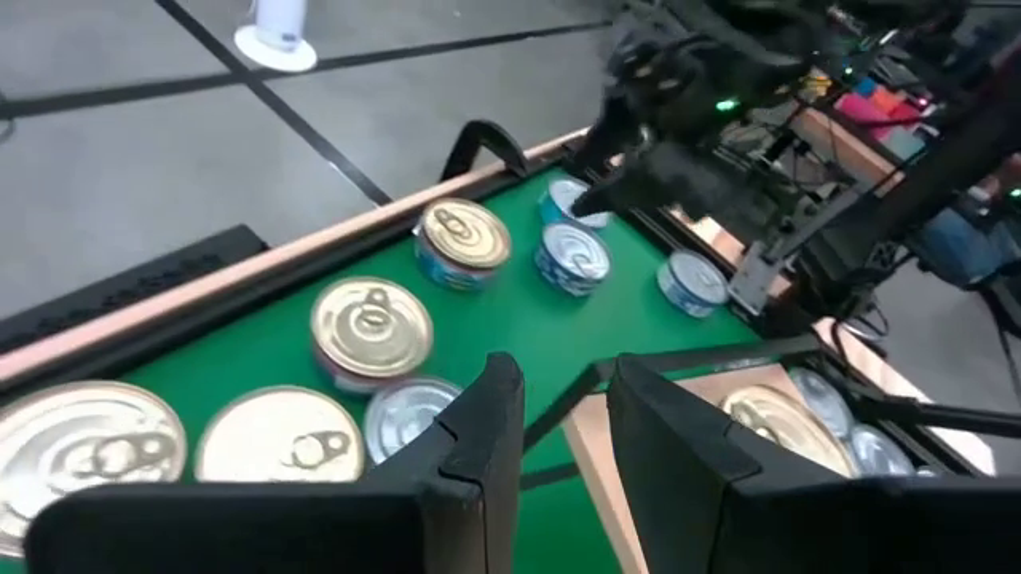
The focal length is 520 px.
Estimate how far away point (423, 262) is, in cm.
48.1
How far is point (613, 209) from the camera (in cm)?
41.1
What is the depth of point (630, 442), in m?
0.09
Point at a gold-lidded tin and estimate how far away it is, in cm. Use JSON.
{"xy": [281, 437], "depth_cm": 30.0}
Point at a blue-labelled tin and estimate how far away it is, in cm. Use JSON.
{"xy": [693, 281], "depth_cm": 63.0}
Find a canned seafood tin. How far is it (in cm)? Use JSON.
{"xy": [90, 432], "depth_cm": 26.0}
